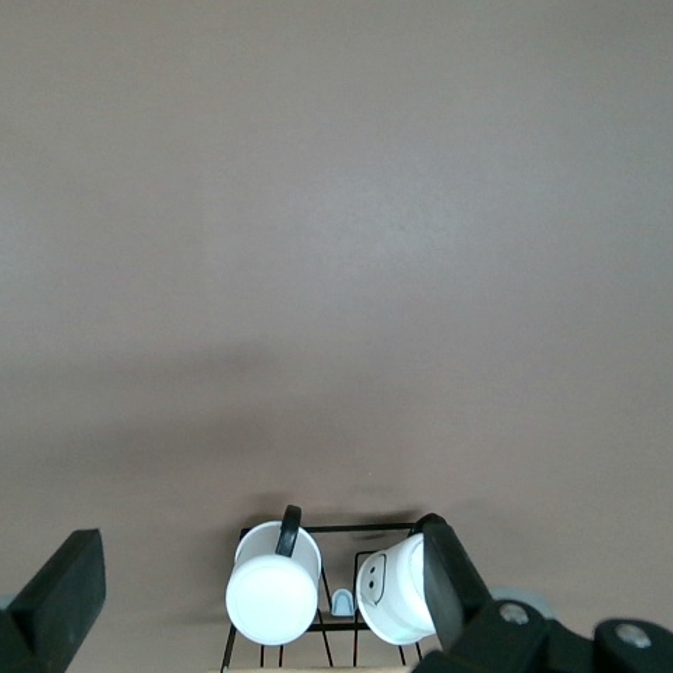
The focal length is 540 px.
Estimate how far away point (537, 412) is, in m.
0.631
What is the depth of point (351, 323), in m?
0.623
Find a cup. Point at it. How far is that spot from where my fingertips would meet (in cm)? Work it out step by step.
Where the fingertips would meet: at (265, 536), depth ≈ 16.4 cm
Cup: at (274, 582), depth ≈ 50.2 cm
Forward = object depth - fingertip depth = 50.2 - 16.4 = 33.8 cm
Right of the fingertips ≈ -1.4 cm
Down from the fingertips ≈ 16.7 cm
Total distance = √(forward² + right² + down²) = √(33.8² + (-1.4)² + 16.7²) = 37.7 cm
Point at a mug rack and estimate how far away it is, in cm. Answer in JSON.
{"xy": [335, 627], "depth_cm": 59.2}
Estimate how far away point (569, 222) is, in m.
0.603
